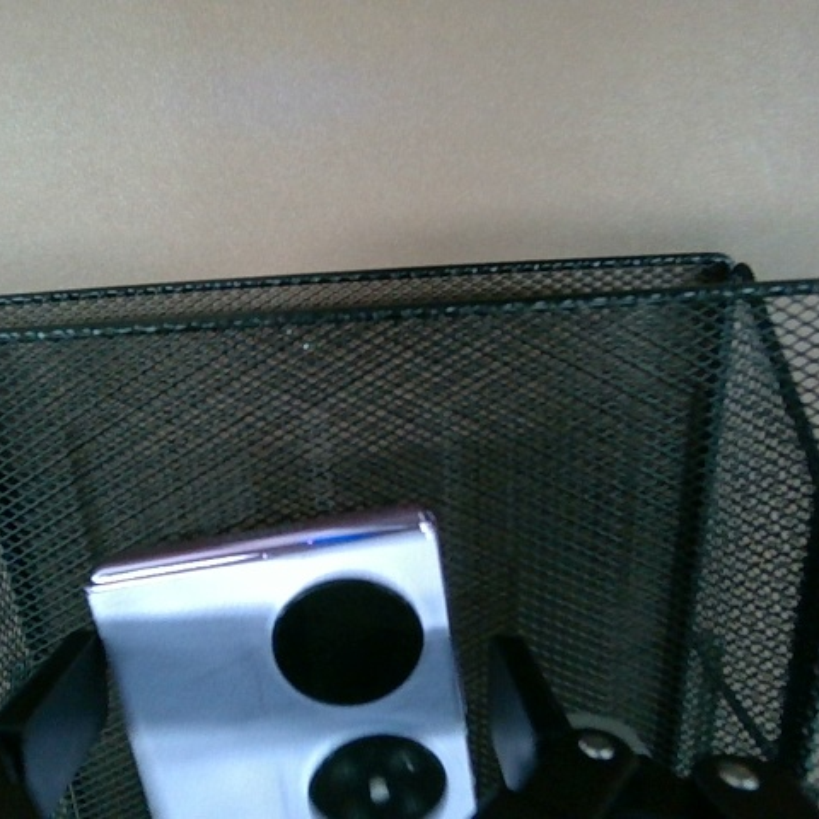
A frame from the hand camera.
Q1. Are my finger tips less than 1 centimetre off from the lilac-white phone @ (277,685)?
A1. no

